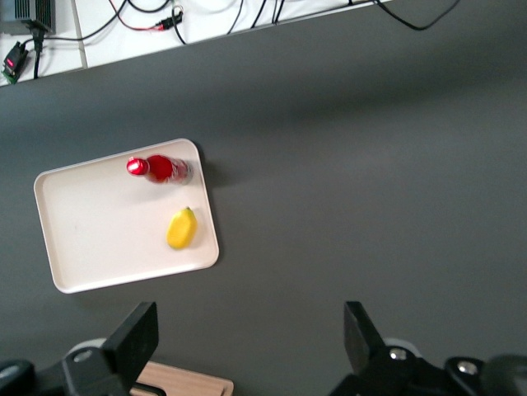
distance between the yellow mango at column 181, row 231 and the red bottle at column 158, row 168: 15.7cm
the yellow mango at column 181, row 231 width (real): 4.9cm
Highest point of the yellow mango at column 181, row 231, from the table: 4.0cm
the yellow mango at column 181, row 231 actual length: 8.2cm
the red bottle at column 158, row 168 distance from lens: 50.7cm
